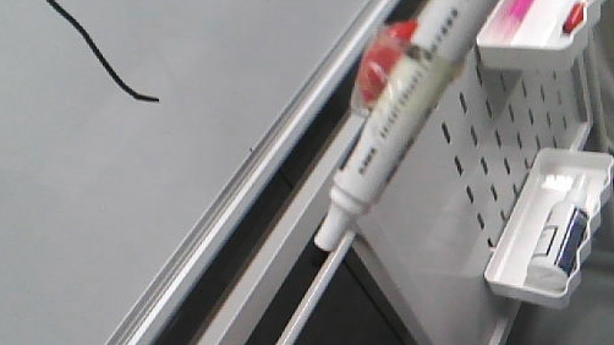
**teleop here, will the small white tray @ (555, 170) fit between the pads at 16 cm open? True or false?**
true

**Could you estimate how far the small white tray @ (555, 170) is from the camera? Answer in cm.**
Somewhere near 70 cm.

